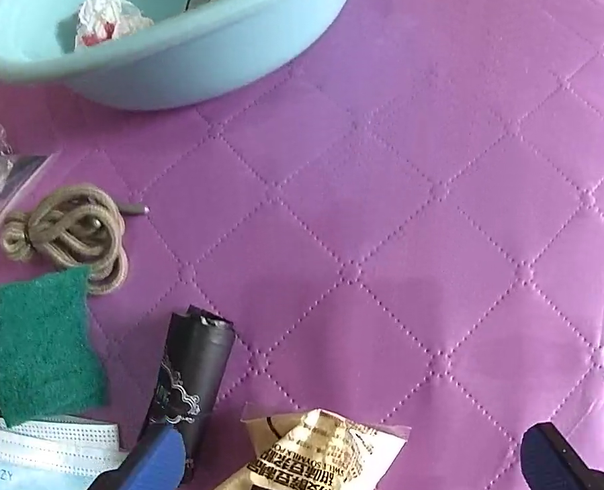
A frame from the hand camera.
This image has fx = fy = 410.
Query: Looking at this photo, is the surface at [431, 366] or the surface at [264, 235] farther from where the picture was taken?
Result: The surface at [264, 235]
Query: i need the depth for the surface at [270, 378]
(in cm) Round it. Don't use digits.
Result: Eighteen centimetres
Query: Need the farther of the surface at [89, 178] and the surface at [362, 368] from the camera.
Result: The surface at [89, 178]
Query: what depth is the surface at [234, 288] at
(in cm) Round it. Don't use digits.
Result: Twenty centimetres
Query: In this picture, how far from the camera is the surface at [357, 263] (cm)? Round it. Don't use digits.
Result: Nineteen centimetres
Query: Using depth, how far is the surface at [270, 378] from the surface at [431, 366] (cm)? Round it. Don't use digits.
Result: Seven centimetres
